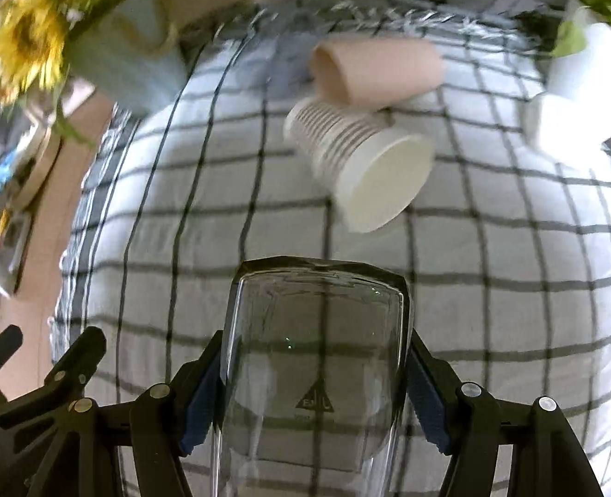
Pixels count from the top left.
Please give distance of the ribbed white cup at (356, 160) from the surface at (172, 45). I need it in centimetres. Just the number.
27.0

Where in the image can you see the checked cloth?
(518, 312)

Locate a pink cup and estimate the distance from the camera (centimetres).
(374, 71), 18.7 cm

